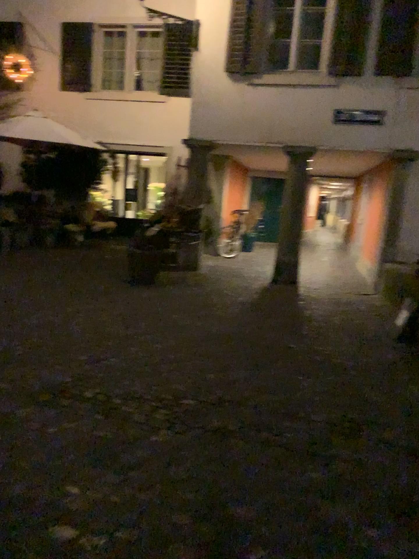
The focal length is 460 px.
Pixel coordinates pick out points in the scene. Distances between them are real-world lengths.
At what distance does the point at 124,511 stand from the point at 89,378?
1381 mm

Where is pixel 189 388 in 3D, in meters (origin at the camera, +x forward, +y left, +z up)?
(3.22, 0.13, -0.81)

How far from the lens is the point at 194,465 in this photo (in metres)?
2.30

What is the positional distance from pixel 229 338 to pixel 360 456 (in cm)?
205

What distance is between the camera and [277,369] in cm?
382

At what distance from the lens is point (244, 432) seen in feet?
8.87

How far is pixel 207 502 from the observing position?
2027 mm

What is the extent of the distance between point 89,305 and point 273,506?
341 centimetres

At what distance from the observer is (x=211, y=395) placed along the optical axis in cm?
316

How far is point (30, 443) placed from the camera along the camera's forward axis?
7.59ft

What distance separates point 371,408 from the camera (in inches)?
128

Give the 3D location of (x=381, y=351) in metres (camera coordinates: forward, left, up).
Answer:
(4.58, -1.72, -0.78)

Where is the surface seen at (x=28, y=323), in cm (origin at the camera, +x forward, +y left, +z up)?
(418, 163, -45)

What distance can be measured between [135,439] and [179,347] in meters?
1.59

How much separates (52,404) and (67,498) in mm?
870

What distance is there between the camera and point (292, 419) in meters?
2.94

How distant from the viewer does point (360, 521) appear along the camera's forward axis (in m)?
2.02
